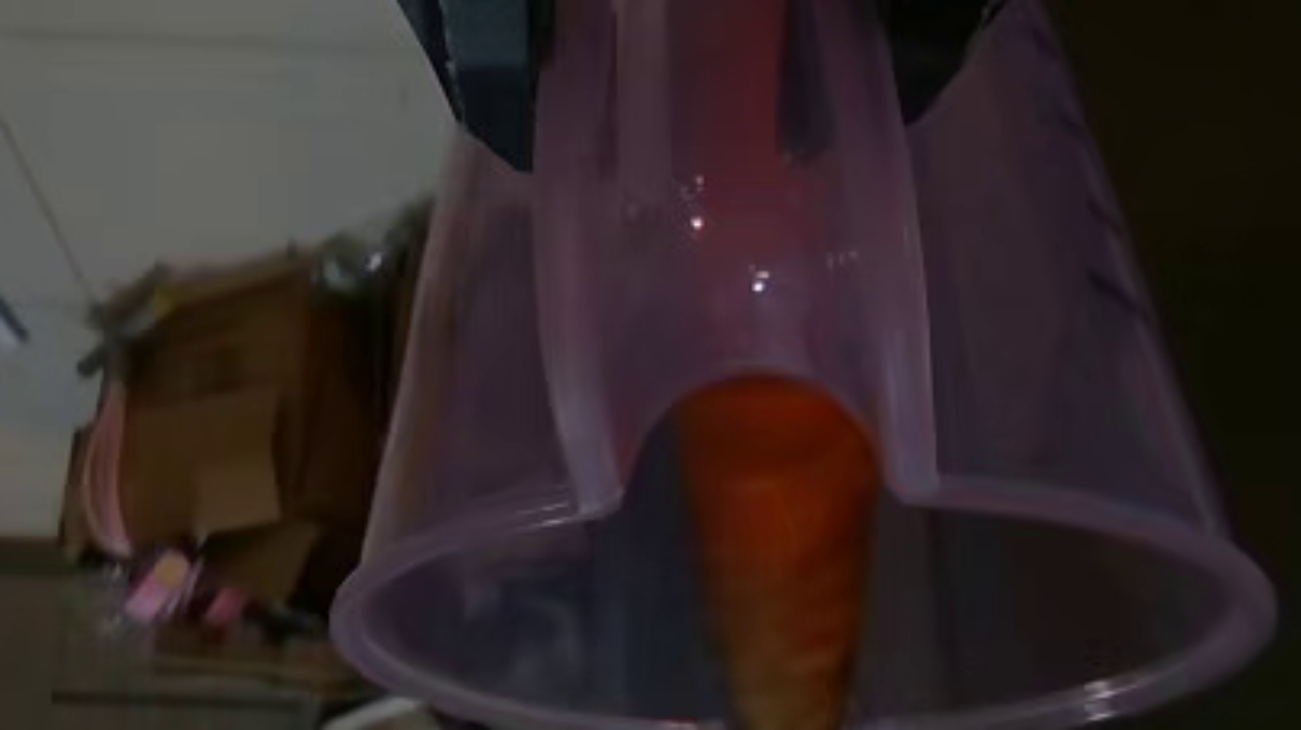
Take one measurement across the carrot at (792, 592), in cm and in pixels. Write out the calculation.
Physical size: about 1.4 cm
Endpoints: (708, 607), (867, 579)
Size in the image = sqrt((867 - 708)^2 + (607 - 579)^2) = 161 px
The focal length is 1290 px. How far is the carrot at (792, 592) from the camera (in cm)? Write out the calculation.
Distance from the camera = focal length * physical size / size in the image = 1290 * 1.4 / 161 = 11.2 cm
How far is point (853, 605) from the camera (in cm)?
10.9
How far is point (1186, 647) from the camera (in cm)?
11.6
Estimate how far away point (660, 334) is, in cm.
8.2
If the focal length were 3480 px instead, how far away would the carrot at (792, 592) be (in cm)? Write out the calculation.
Distance from the camera = focal length * physical size / size in the image = 3480 * 1.4 / 161 = 30.3 cm
